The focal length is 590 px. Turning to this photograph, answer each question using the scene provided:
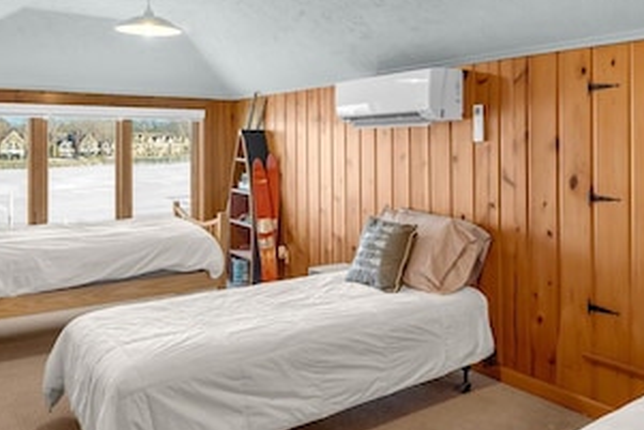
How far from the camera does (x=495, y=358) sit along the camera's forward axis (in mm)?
3651

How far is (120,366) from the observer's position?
245 cm

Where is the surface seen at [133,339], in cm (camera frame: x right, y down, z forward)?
(-81, 53, 273)

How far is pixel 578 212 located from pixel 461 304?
2.71 feet

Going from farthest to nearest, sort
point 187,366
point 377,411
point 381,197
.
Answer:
1. point 381,197
2. point 377,411
3. point 187,366

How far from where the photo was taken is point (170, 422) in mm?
2450

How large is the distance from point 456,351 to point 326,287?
0.85 m

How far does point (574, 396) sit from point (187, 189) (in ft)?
15.4

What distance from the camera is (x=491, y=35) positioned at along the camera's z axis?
10.6ft

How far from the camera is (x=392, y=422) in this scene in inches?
123

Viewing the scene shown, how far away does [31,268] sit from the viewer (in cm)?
434

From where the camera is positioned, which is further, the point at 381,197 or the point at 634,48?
the point at 381,197

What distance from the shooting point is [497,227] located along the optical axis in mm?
3555

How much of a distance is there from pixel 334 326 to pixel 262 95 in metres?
3.53

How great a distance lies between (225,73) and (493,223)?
3.40m

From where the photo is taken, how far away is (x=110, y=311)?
319cm

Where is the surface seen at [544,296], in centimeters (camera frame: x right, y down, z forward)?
(129, 46, 333)

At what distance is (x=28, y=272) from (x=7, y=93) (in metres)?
2.07

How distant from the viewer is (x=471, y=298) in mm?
3392

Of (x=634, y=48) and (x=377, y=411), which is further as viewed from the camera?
(x=377, y=411)

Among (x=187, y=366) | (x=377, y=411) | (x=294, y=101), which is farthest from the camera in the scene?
(x=294, y=101)

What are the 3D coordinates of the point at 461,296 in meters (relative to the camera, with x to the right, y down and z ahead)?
(0.81, 0.46, 3.37)

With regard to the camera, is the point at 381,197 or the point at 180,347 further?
the point at 381,197
